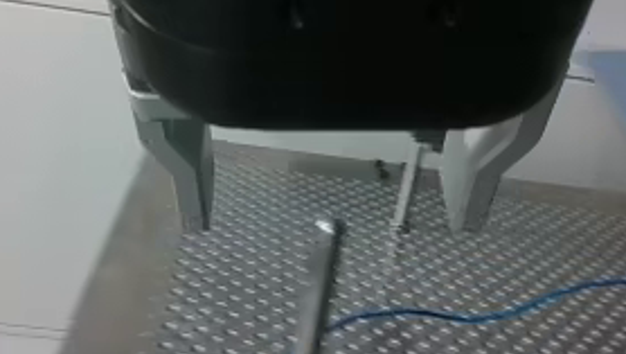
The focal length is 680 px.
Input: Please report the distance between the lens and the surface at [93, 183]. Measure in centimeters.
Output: 125.8 centimeters
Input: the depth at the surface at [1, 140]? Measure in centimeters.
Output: 121.2 centimeters
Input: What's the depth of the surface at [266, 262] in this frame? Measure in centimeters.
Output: 53.7 centimeters
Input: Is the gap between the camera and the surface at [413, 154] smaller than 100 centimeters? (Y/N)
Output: Y
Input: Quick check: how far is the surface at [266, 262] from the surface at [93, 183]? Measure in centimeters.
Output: 81.4 centimeters
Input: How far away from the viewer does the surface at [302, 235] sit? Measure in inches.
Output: 23.2 inches
